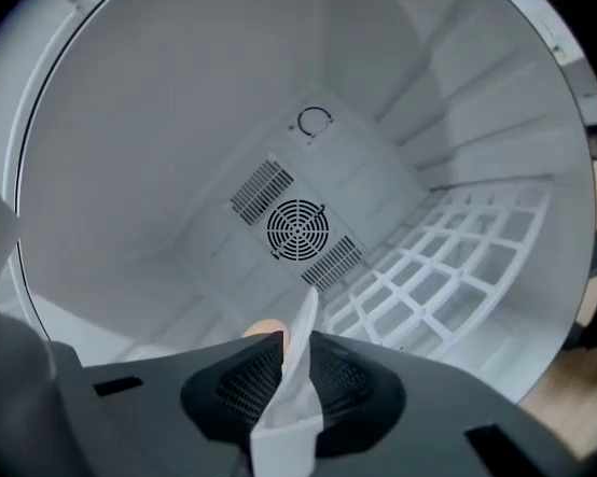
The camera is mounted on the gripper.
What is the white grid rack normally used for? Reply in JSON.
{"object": "white grid rack", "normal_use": "holding or storing items"}

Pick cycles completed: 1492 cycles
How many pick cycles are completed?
1492 cycles

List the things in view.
White compartment, round vent, slotted vents, grid rack, gripper, orange object

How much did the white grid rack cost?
Can't tell from the photo

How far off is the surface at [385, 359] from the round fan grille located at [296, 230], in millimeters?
roughly 175 mm

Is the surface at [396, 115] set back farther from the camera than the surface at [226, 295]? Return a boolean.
false

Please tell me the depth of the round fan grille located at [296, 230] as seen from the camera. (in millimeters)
roughly 216 mm

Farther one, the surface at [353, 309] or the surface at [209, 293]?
the surface at [209, 293]

